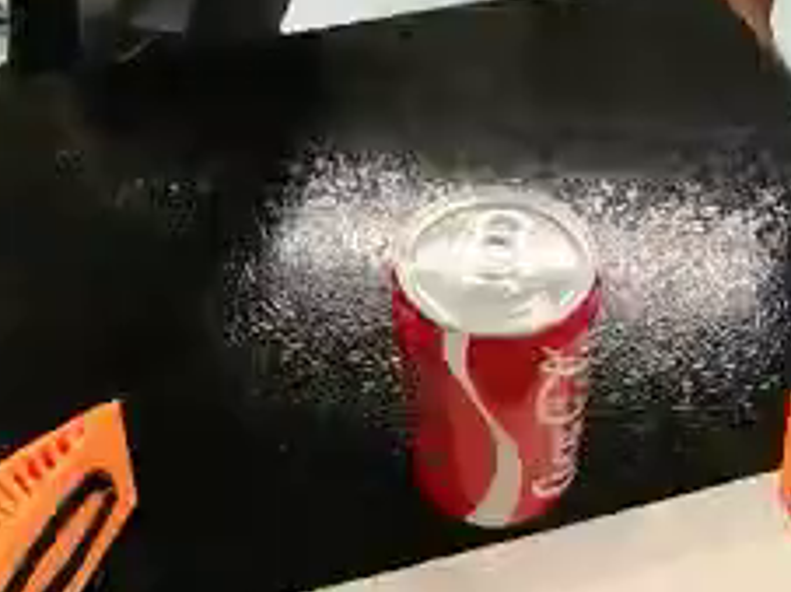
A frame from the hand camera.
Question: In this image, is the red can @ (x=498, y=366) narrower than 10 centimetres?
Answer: Yes

